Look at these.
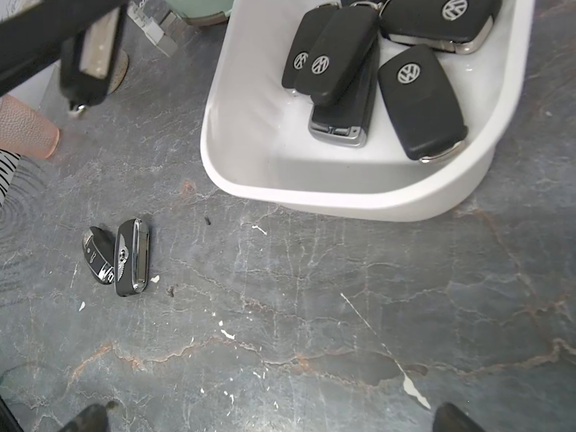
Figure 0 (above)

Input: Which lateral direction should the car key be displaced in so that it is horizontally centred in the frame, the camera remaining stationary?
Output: left
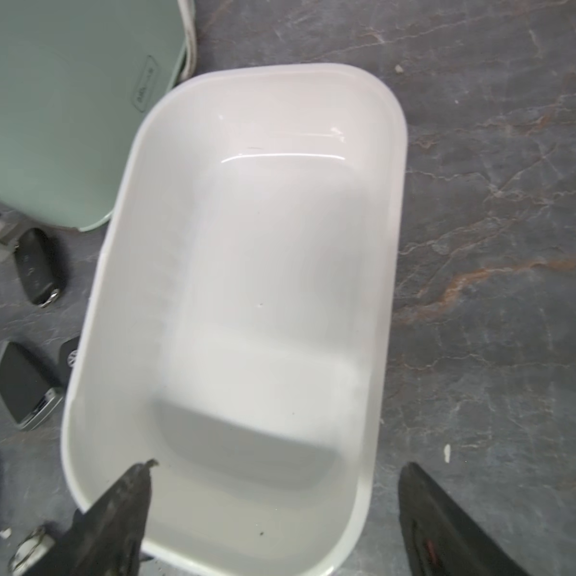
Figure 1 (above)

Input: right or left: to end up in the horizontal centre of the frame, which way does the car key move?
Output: right
